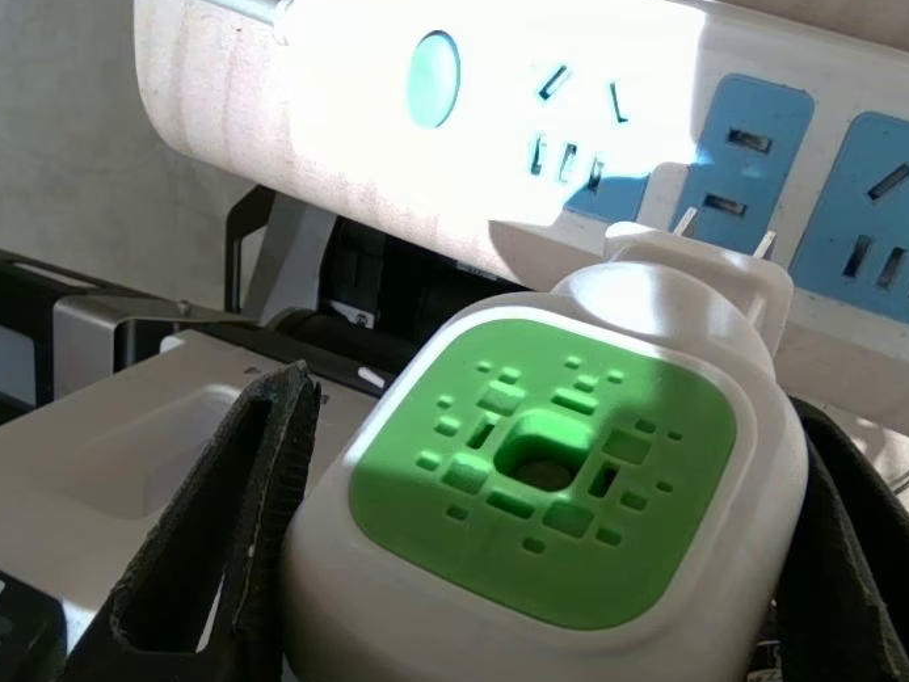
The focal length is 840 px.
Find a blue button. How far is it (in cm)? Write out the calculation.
Position in the image: (432, 84)
Opposite edges: (433, 33), (433, 127)
Size in pixels = 127 - 33 = 94 px
Real size ≈ 2.2 cm
Distance from the camera = focal length · real size / size in pixels = 840 · 2.2 / 94 = 19.7 cm
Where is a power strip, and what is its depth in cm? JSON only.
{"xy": [625, 101], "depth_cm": 19.3}
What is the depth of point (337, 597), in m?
0.08
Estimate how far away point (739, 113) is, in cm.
18.4
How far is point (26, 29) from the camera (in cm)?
127.4
